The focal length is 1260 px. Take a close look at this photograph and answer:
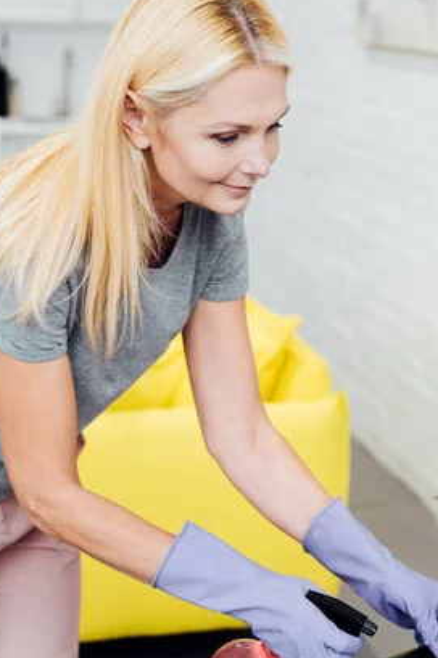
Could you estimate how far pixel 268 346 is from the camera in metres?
2.67

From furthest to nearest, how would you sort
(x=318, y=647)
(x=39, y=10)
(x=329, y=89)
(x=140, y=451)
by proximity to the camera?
(x=39, y=10), (x=329, y=89), (x=140, y=451), (x=318, y=647)

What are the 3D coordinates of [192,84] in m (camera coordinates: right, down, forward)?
(-0.03, -0.24, 1.24)

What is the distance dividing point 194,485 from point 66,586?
34.0 inches

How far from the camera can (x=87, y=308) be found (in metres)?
1.35

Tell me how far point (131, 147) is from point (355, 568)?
596mm

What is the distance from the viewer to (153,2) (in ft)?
4.16

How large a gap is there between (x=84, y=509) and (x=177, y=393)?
4.02 ft

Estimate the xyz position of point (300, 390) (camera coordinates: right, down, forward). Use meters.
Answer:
(0.17, 0.13, 2.65)

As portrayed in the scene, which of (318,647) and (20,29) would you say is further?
(20,29)

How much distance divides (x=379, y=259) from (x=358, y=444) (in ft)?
2.10

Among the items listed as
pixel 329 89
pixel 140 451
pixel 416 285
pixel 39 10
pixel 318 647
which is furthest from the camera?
pixel 39 10

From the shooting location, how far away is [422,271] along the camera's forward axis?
12.0 ft

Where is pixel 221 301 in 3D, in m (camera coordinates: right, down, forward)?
(0.00, -0.03, 1.60)

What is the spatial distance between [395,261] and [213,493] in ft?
5.22

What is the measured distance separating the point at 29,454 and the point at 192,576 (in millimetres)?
222

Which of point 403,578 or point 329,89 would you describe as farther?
point 329,89

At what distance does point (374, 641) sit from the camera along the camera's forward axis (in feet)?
9.08

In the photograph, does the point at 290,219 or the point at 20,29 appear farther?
the point at 20,29

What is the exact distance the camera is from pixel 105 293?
1.35 meters

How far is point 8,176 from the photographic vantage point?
53.3 inches

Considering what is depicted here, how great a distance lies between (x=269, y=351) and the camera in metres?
2.66

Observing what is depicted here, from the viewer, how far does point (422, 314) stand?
12.0ft
